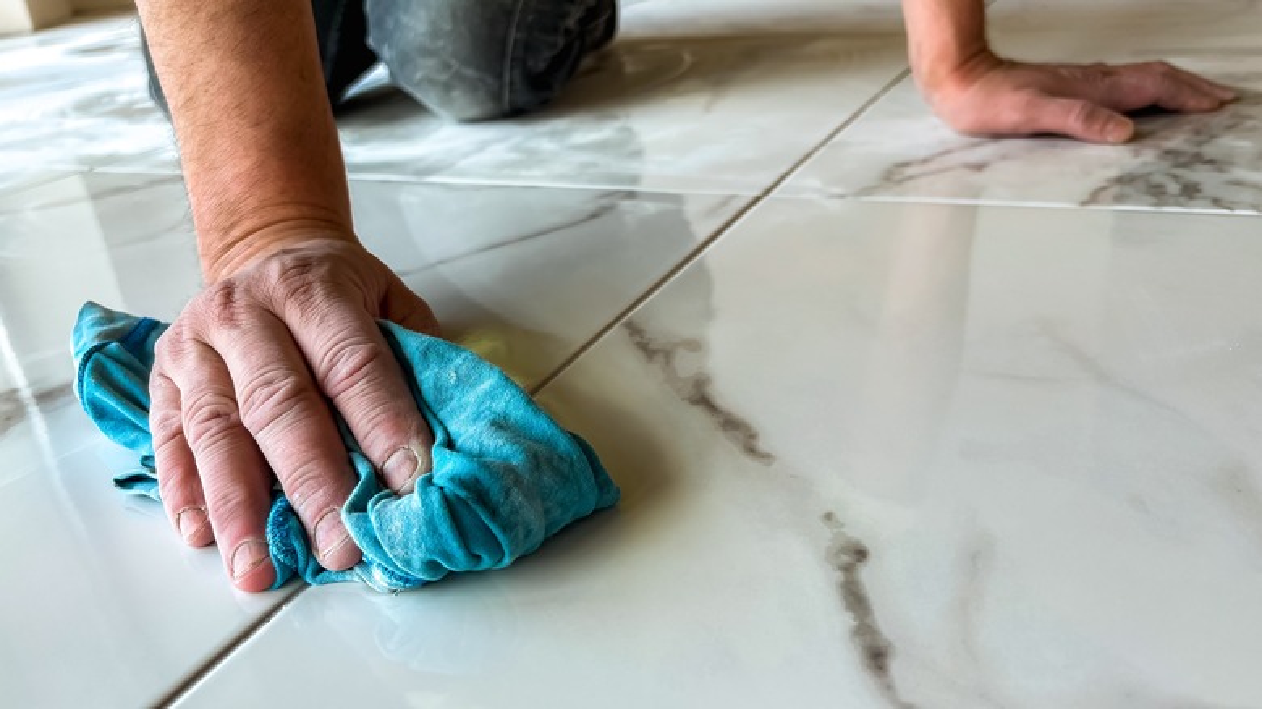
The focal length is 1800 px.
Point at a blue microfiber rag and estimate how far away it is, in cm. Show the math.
Pixel: (392, 531)
Edges: (76, 390), (615, 502)
Apparent size = √((615 - 76)² + (502 - 390)²) = 551 px
Real size ≈ 26.0 cm
Depth = focal length · real size / apparent size = 1800 · 26.0 / 551 = 84.9 cm
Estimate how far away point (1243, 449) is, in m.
0.86
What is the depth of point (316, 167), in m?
1.07
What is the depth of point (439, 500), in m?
0.81
